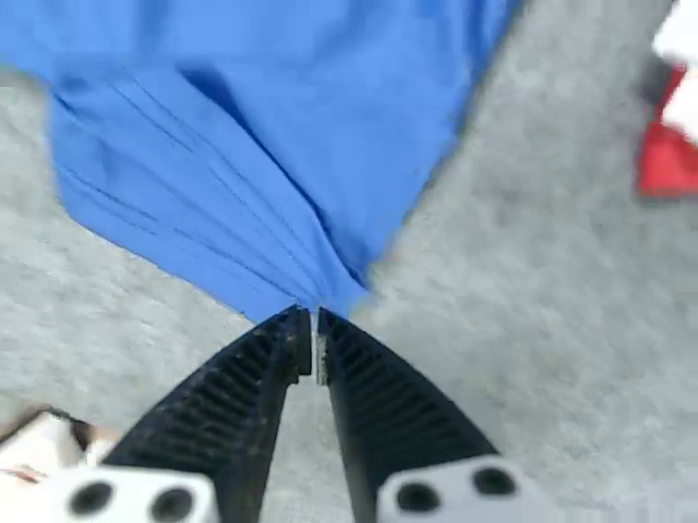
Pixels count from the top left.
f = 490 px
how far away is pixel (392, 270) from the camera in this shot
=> 20.0 cm
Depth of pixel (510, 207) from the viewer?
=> 18.8 cm
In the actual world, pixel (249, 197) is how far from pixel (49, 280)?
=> 8.6 cm
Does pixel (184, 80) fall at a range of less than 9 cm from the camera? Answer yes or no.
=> no
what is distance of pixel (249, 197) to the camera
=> 18.5 cm
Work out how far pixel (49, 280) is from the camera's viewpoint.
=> 19.4 cm
